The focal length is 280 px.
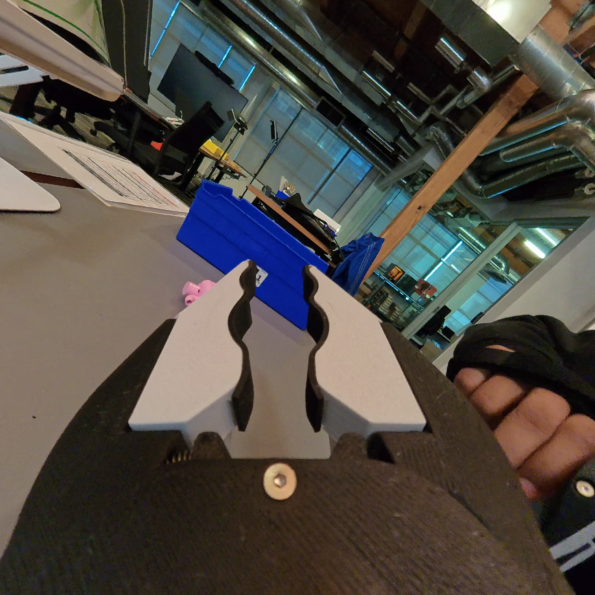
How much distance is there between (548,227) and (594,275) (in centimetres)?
81.2

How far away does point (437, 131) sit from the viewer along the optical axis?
3.571m

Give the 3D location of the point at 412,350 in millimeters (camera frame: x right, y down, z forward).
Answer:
(34, 16, 86)

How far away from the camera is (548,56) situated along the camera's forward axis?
200.8 cm

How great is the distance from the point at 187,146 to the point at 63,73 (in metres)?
2.232

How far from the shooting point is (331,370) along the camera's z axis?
3.05 inches

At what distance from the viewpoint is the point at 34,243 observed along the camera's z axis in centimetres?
21.9

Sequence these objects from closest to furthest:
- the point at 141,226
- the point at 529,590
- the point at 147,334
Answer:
1. the point at 529,590
2. the point at 147,334
3. the point at 141,226

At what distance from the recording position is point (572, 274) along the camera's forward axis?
2647mm

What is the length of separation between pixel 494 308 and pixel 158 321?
11.216ft

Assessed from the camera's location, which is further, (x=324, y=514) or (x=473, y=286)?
(x=473, y=286)

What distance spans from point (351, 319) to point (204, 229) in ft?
1.269

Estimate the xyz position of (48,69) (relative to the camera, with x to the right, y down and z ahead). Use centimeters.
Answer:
(-17.6, -16.1, 18.3)

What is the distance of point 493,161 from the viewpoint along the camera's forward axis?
341.4 cm

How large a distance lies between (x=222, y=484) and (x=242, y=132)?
4.165 meters

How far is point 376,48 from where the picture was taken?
3922mm

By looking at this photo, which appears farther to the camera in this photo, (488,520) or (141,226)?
(141,226)

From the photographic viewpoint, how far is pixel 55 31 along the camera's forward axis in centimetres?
17.4

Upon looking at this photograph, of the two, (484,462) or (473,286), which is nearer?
(484,462)

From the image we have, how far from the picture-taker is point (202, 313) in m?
0.096

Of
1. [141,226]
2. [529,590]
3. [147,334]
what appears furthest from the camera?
[141,226]

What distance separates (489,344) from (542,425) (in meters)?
0.082

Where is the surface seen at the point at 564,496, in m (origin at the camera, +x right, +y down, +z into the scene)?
(0.128, 0.096, 0.142)
